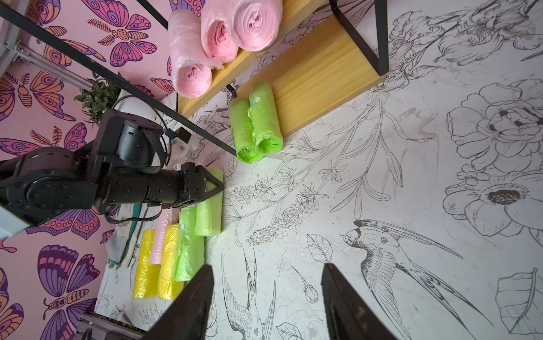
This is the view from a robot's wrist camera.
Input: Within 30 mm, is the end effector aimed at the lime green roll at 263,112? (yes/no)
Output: yes
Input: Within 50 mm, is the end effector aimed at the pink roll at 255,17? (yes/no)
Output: no
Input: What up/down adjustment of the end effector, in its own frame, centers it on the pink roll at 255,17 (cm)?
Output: 12.8 cm up
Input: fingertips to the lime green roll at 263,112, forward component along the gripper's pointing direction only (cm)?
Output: 29.8 cm
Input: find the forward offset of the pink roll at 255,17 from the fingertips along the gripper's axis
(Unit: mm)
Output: 173 mm
